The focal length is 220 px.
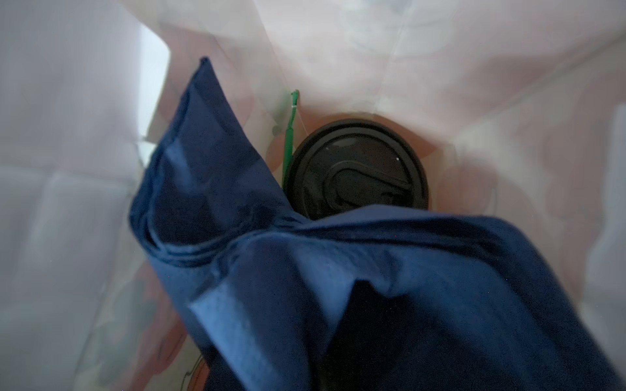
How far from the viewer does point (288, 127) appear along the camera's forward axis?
0.150 metres

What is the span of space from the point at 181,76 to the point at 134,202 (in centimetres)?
3.9

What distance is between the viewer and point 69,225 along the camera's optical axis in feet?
0.178

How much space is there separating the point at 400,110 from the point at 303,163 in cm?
6.2

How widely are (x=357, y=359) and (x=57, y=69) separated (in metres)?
0.095

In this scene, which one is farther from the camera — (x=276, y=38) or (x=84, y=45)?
(x=276, y=38)

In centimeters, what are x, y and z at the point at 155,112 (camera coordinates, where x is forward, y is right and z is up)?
(6.6, -4.4, 2.0)

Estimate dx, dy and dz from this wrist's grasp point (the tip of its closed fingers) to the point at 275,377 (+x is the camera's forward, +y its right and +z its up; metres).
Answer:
(-0.048, -0.005, 0.012)

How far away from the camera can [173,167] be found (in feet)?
0.220

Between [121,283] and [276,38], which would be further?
[276,38]

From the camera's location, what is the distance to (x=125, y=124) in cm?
6.2

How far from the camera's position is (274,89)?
0.121 meters

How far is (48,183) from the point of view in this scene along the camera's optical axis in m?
0.049

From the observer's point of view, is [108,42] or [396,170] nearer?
[108,42]

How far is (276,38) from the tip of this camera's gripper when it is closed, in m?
0.110

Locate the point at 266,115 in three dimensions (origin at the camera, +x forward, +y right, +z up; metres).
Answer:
(0.127, -0.022, 0.038)

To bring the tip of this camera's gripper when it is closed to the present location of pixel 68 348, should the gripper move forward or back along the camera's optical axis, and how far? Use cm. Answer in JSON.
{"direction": "back", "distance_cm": 3.5}

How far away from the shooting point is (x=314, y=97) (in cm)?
13.4

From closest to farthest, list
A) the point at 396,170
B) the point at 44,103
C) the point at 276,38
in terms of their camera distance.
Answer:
the point at 44,103 < the point at 276,38 < the point at 396,170

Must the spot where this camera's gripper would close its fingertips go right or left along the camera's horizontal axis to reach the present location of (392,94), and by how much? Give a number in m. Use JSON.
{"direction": "right", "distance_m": 0.047}

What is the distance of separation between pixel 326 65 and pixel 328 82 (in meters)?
0.013

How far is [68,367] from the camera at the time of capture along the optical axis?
0.196ft

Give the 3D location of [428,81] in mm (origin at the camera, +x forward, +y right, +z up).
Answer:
(95, 54, 42)

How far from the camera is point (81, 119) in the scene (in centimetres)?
5.3

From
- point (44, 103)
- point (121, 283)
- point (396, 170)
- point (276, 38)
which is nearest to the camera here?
point (44, 103)

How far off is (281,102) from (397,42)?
70mm
